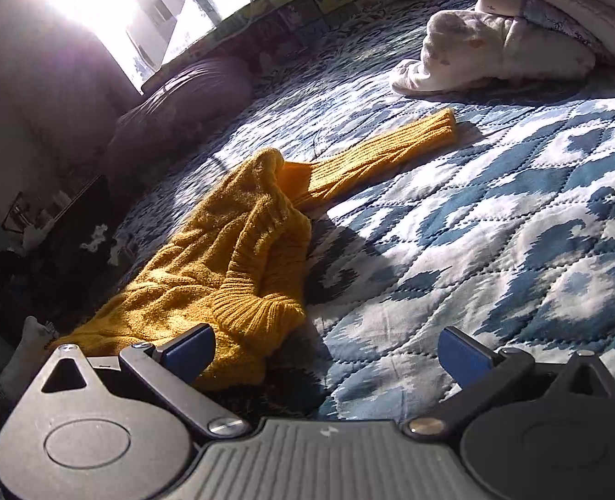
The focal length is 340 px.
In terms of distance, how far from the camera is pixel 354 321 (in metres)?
0.197

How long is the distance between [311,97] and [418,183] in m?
0.589

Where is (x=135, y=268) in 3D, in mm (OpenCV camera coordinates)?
(-296, 32, 535)

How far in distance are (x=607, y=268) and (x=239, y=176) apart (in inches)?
10.89

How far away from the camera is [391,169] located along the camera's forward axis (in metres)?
0.297

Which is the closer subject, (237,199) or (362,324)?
(362,324)

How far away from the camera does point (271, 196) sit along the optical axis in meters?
0.263

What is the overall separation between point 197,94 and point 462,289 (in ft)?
4.150

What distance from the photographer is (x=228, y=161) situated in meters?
0.704

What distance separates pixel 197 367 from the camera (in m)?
0.116

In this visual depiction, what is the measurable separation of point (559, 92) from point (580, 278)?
0.224 m

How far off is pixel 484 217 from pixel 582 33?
0.842 ft

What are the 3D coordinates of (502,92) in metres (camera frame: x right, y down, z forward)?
(0.203, -0.166, 0.288)

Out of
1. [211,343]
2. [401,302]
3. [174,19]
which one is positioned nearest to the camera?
[211,343]

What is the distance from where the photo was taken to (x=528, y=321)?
0.130 metres

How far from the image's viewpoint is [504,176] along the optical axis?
0.205 meters

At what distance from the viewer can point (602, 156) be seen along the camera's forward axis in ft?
0.516

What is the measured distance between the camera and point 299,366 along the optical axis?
0.195 m

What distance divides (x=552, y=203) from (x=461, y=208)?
0.063 m

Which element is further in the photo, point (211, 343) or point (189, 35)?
point (189, 35)

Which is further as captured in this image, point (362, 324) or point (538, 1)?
point (538, 1)

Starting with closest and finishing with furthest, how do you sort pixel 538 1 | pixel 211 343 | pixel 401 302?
pixel 211 343 < pixel 401 302 < pixel 538 1

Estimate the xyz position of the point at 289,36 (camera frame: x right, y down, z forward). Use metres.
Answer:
(-0.102, -1.046, 1.449)
